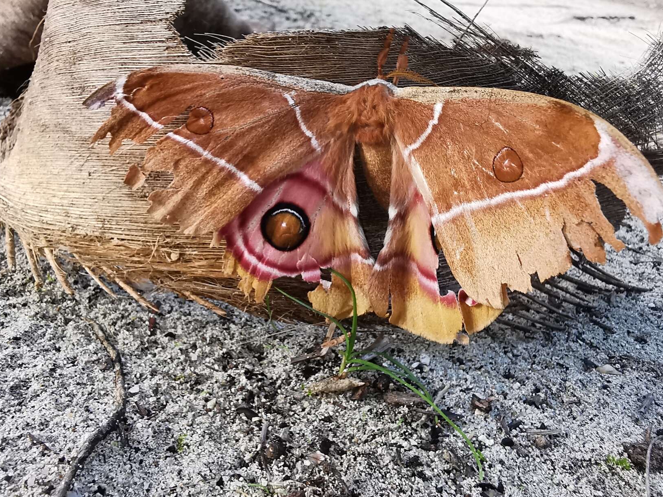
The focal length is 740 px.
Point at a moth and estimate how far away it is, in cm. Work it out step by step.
Pixel: (408, 165)
Edge pixels: (92, 140), (657, 223)
Size in pixels = sqrt((657 - 92)^2 + (223 - 140)^2) = 571 px
Actual size: about 12.2 cm
Distance from the camera = focal length * actual size / size in pixels = 740 * 12.2 / 571 = 15.8 cm
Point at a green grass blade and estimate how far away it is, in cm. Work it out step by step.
Pixel: (315, 311)
Edge pixels: (275, 287), (348, 332)
Size in pixels = sqrt((348 - 275)^2 + (332 - 287)^2) = 86 px
Actual size: about 2.0 cm
Distance from the camera = focal length * actual size / size in pixels = 740 * 2.0 / 86 = 17.2 cm
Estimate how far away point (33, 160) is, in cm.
19.7
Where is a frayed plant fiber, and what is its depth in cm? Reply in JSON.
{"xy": [140, 35], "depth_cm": 18.3}
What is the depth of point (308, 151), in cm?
16.4
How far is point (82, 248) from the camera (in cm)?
18.5
